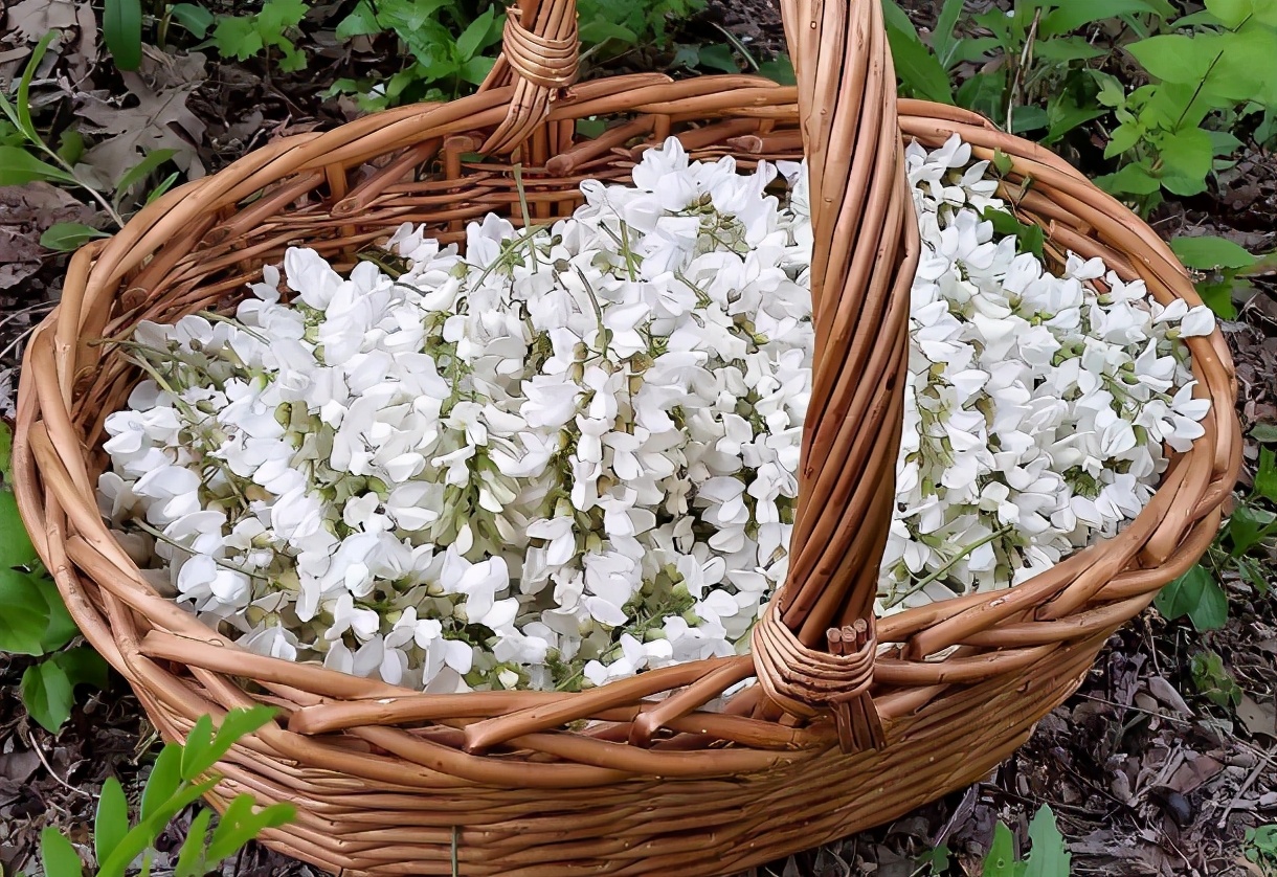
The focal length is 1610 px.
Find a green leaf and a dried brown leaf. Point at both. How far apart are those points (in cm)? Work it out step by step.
Green leaf: pixel (26, 89), depth ≈ 61.6 cm
Dried brown leaf: pixel (146, 119), depth ≈ 74.1 cm
Gap in the image plane ≈ 1.6 cm
Depth gap = 74.1 - 61.6 = 12.5 cm
Straight-line distance = √(gap in the image plane² + depth gap²) = √(1.6² + 12.5²) = 12.6 cm
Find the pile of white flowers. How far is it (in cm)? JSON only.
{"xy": [613, 430], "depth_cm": 52.3}
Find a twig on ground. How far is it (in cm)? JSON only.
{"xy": [51, 767], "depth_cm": 59.4}
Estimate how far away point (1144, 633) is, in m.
0.69
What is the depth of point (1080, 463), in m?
0.57
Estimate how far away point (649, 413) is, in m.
0.52
